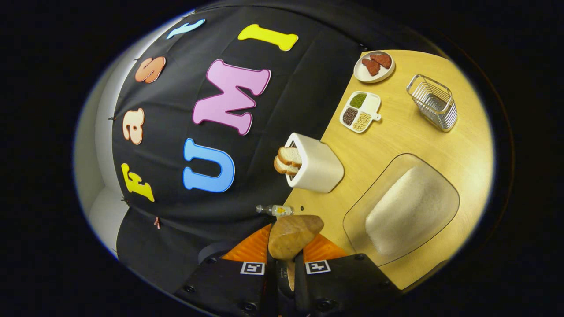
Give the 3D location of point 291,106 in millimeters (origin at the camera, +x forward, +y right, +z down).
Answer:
(613, 40, -293)

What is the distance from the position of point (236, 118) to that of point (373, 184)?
60.2 centimetres

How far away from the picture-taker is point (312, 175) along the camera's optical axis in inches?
16.00

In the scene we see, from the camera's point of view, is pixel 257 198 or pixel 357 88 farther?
pixel 257 198

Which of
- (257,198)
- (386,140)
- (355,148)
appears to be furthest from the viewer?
(257,198)

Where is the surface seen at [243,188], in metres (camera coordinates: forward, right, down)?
(0.755, -0.220, 0.165)

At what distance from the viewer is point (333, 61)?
0.524 m

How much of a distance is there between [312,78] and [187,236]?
1.416m

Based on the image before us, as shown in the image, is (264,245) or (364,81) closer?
(264,245)

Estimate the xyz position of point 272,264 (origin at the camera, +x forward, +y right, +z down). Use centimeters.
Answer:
(6.6, -0.7, 7.3)

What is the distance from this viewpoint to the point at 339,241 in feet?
1.167

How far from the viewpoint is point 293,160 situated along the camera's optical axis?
0.418 metres

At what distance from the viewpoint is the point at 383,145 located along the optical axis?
31.4cm

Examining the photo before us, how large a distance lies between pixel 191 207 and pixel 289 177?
70.3 cm

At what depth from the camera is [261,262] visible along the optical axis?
0.065m

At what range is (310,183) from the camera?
1.417 feet

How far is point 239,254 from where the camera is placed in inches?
2.92

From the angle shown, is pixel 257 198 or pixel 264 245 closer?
pixel 264 245

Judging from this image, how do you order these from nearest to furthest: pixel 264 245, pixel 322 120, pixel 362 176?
pixel 264 245
pixel 362 176
pixel 322 120

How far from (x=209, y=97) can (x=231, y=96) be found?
0.357 feet

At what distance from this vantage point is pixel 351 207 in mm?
366

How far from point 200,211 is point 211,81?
2.774 ft

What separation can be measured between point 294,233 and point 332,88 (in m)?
0.745
